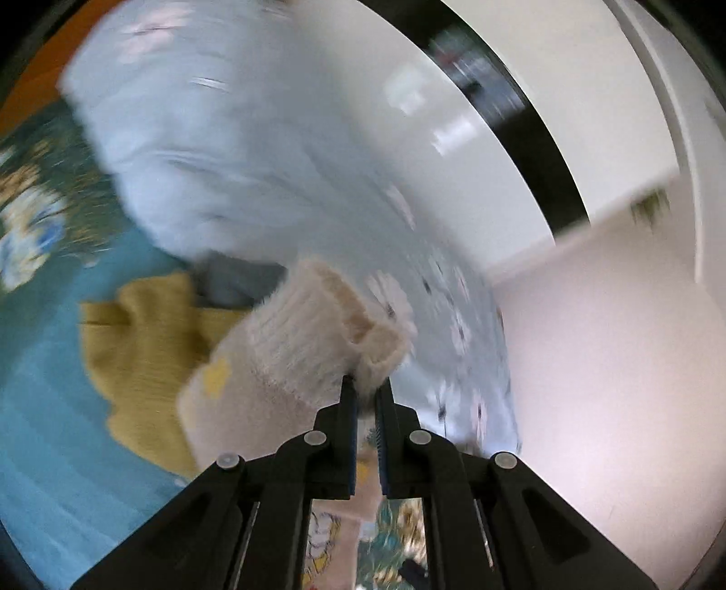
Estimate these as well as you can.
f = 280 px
- nearer the camera, the spot at (147, 337) or the spot at (560, 303): The spot at (147, 337).
- lens-to-spot at (524, 279) distance: 1.73m.
- the spot at (404, 274) camera depth: 0.84m.
- lens-to-spot at (441, 238) distance: 1.30m.
- depth reading for the spot at (533, 150): 1.17m.
- the spot at (427, 177) camera distance: 1.49m.
- distance between the spot at (441, 238) and the spot at (404, 274): 0.58m.
